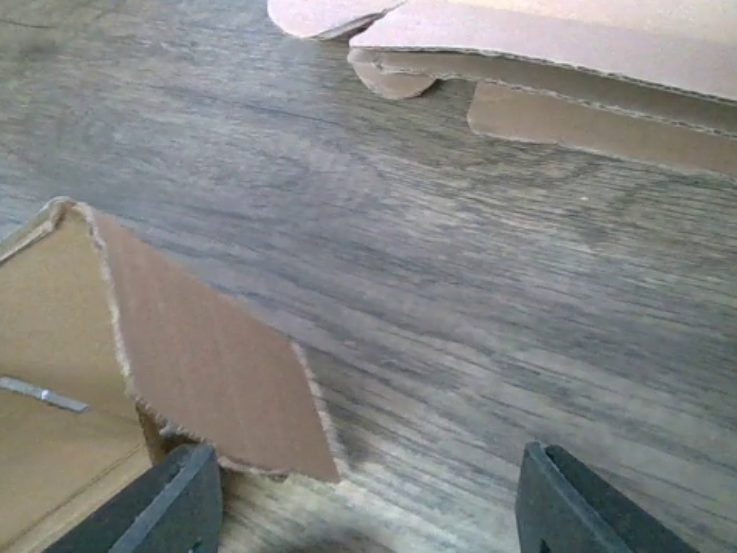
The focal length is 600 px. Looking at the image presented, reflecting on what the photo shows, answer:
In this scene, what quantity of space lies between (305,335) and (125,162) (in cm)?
13.7

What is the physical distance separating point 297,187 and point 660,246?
125 mm

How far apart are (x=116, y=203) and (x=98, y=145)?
4.3 centimetres

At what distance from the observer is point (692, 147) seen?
17.1 centimetres

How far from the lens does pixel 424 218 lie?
7.79 inches

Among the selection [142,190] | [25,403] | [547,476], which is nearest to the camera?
[547,476]

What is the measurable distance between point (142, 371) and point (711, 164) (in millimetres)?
157

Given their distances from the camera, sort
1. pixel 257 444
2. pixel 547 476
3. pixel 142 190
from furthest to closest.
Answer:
pixel 142 190, pixel 257 444, pixel 547 476

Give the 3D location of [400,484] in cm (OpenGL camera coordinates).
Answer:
(0.9, -5.6, -16.4)

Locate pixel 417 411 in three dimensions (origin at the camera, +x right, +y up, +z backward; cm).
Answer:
(1.4, -3.8, -17.1)

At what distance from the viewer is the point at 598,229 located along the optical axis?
17.4 centimetres

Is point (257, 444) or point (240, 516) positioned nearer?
point (257, 444)

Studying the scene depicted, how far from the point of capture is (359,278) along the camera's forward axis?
19.7cm

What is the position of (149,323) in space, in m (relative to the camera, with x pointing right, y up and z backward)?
(-0.042, -0.009, -0.115)

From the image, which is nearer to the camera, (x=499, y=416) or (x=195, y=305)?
(x=195, y=305)

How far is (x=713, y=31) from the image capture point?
176 mm

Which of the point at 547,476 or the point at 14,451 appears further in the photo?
the point at 14,451

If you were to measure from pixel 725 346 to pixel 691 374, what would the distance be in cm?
1.1

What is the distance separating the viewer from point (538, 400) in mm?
160

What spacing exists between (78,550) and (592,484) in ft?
0.20

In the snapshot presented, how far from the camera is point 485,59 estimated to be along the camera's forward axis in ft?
0.55

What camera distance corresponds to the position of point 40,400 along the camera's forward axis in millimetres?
161

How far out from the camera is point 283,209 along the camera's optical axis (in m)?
0.22
